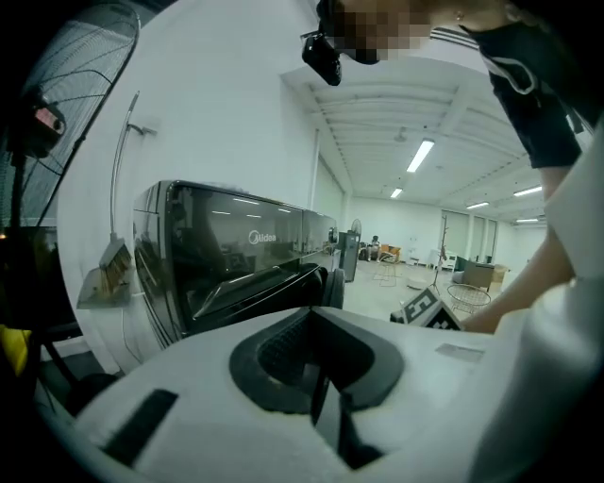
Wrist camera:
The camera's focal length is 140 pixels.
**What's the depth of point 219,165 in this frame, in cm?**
73.2 centimeters

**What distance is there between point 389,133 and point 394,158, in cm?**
91.7 centimeters

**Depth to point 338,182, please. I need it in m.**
4.094 meters

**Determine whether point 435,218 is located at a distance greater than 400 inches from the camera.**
No

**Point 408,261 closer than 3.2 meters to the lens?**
No

